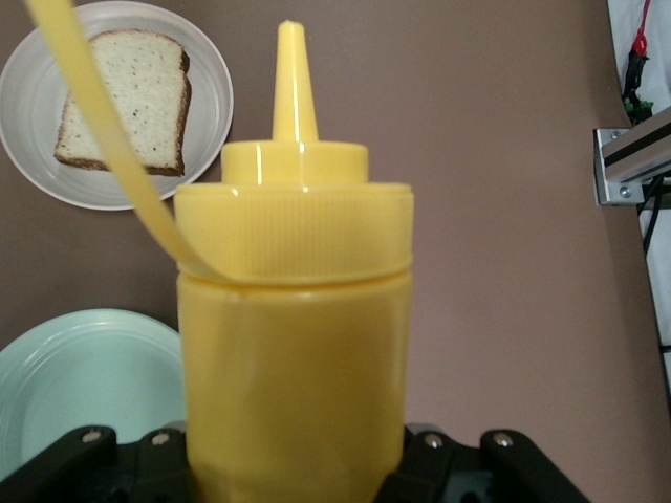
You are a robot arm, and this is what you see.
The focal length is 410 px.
range to the bread at (126, 100): 37.0 cm
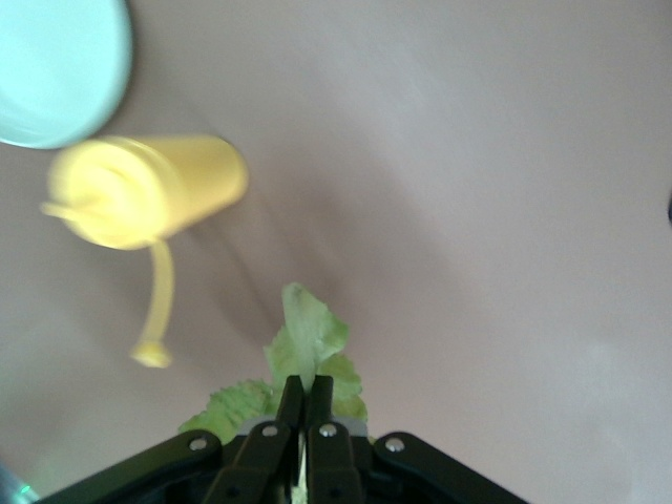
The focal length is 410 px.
range to the mint green plate at (59, 62): 36.3 cm
